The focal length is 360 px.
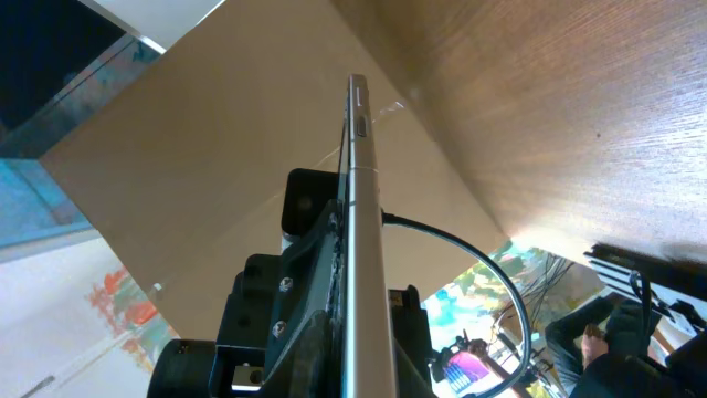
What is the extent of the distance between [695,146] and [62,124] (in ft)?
3.628

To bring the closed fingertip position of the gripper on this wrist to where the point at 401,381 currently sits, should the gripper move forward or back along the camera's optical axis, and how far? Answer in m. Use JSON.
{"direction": "back", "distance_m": 0.035}

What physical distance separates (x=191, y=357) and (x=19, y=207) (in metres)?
1.560

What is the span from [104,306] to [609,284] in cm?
297.4

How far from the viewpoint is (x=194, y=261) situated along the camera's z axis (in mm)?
845

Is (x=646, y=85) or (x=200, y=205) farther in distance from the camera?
(x=200, y=205)

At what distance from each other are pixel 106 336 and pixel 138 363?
0.293m

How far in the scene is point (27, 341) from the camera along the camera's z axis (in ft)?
6.794

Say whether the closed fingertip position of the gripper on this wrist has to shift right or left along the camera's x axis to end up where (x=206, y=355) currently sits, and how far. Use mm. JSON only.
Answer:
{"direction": "left", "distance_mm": 91}

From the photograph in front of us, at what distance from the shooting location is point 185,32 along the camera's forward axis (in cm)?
79.3

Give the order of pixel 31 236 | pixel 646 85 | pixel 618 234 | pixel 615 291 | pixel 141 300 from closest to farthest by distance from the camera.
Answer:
pixel 646 85 → pixel 618 234 → pixel 615 291 → pixel 31 236 → pixel 141 300

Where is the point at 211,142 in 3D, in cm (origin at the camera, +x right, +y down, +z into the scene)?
(-31.8, -12.8, 82.0)

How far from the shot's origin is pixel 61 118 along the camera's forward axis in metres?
0.838

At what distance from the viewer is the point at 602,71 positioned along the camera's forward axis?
0.930 feet

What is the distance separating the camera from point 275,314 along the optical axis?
16.5 cm

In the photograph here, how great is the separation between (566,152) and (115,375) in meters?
3.061

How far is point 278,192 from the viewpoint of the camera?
0.833 meters

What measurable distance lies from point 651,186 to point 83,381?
3087mm

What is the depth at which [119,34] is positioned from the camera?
2.642 ft

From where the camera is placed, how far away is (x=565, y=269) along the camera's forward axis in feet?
8.930

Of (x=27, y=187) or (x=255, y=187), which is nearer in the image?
(x=255, y=187)

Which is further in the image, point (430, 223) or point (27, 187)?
point (27, 187)

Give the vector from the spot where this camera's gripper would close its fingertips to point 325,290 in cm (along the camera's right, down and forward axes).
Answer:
(-0.8, -0.5, 2.1)

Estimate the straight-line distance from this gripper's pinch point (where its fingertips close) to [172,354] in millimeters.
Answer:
180

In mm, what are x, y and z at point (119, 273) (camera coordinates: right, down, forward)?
(-1607, 528, 2481)

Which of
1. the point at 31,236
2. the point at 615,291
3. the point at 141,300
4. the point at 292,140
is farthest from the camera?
the point at 141,300

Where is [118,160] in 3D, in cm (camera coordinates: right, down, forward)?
(-53.5, -8.6, 82.3)
